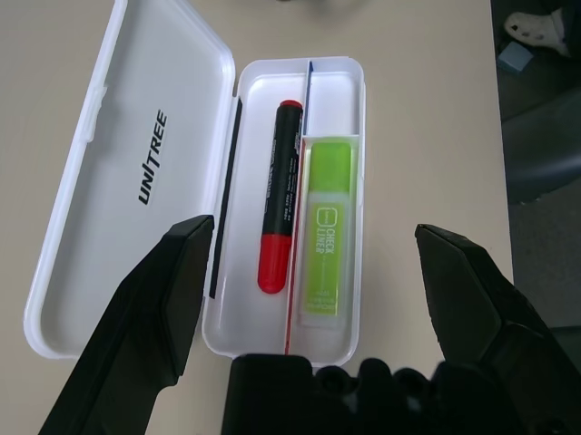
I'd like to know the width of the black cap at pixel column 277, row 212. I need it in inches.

I'd put it at 0.7in.

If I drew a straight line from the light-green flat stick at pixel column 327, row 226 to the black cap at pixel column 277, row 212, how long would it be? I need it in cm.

That's roughly 3.1cm.

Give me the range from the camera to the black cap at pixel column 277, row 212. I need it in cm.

21.2cm or so.

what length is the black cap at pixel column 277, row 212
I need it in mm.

It's about 124mm long.

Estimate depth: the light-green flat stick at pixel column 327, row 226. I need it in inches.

Approximately 8.1in.

